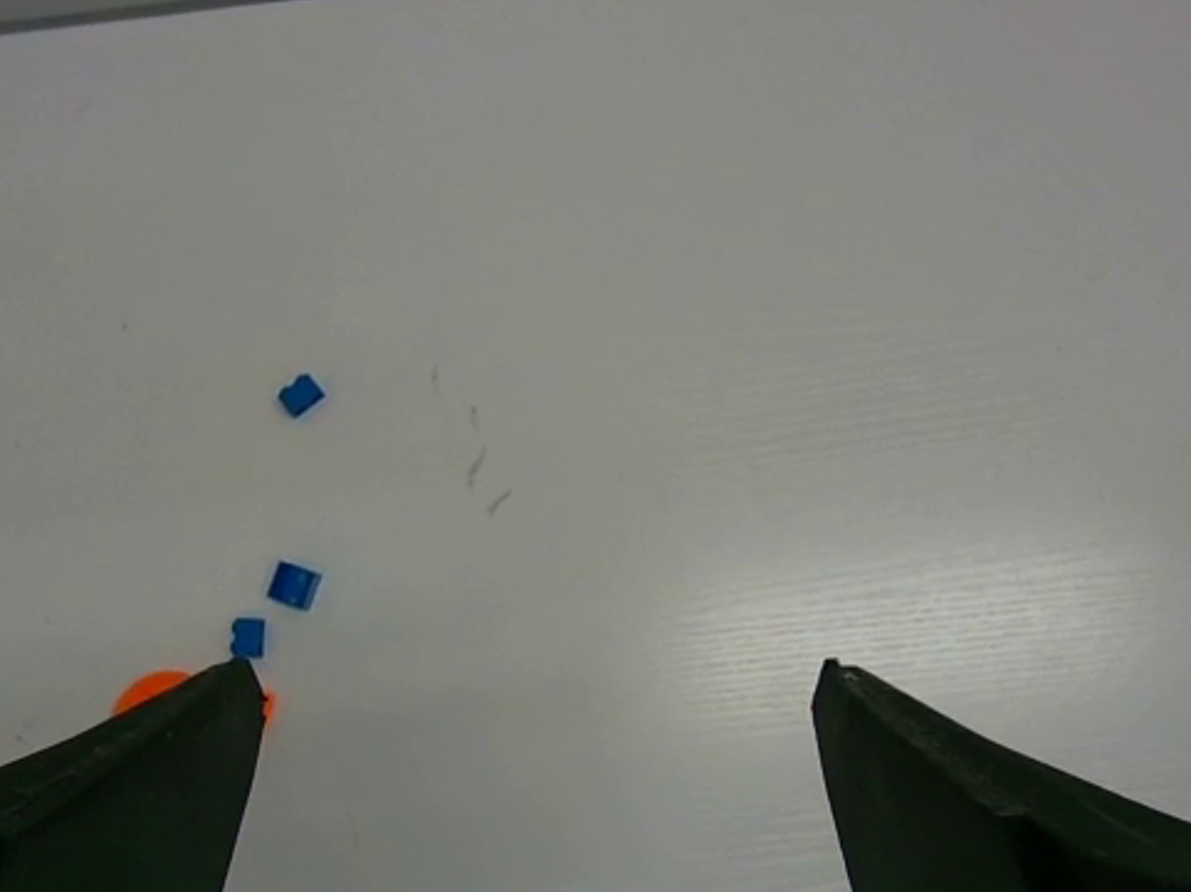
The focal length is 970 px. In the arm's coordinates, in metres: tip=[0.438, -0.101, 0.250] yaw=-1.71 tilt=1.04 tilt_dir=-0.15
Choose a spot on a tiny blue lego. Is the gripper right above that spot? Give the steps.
Tiny blue lego: pixel (297, 586)
Where the gripper would land: (555, 713)
Gap right in the picture ~ -0.101 m
Gap up in the picture ~ 0.051 m
Picture right, in the arm's axes = (cos(yaw), sin(yaw)) = (cos(-1.71), sin(-1.71)) = (-0.139, -0.990)
Picture up, in the arm's axes = (-sin(yaw), cos(yaw)) = (0.990, -0.139)
Move = gap right * picture right + gap up * picture up = -0.101 * (-0.139, -0.990) + 0.051 * (0.990, -0.139) = (0.065, 0.093) m
Target = tip + move = (0.438, -0.101) + (0.065, 0.093) = (0.503, -0.008) m
Distance to move = sqrt(0.065**2 + 0.093**2) = 0.113 m
Lined up (within 0.02 m)? 0.113 >= 0.02, so no
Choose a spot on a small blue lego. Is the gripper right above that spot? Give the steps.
Small blue lego: pixel (248, 626)
Where the gripper would land: (555, 713)
Gap right in the picture ~ -0.121 m
Gap up in the picture ~ 0.036 m
Picture right, in the arm's axes = (cos(yaw), sin(yaw)) = (cos(-1.71), sin(-1.71)) = (-0.139, -0.990)
Picture up, in the arm's axes = (-sin(yaw), cos(yaw)) = (0.990, -0.139)
Move = gap right * picture right + gap up * picture up = -0.121 * (-0.139, -0.990) + 0.036 * (0.990, -0.139) = (0.052, 0.115) m
Target = tip + move = (0.438, -0.101) + (0.052, 0.115) = (0.490, 0.014) m
Distance to move = sqrt(0.052**2 + 0.115**2) = 0.126 m
Lined up (within 0.02 m)? 0.126 >= 0.02, so no
